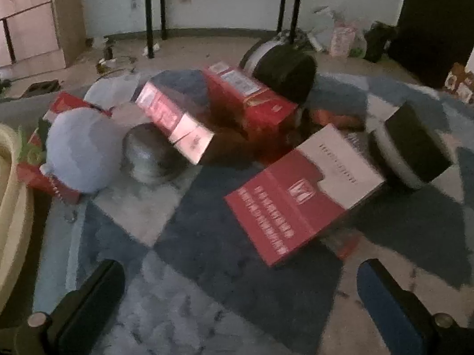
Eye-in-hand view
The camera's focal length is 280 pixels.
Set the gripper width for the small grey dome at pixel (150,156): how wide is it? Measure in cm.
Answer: Just about 4.9 cm.
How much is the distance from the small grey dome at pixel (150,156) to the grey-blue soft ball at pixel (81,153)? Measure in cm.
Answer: approx 5.0 cm
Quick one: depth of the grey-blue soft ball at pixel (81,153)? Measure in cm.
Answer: It's roughly 16.6 cm from the lens.
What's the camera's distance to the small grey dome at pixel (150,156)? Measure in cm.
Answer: Its depth is about 18.9 cm.
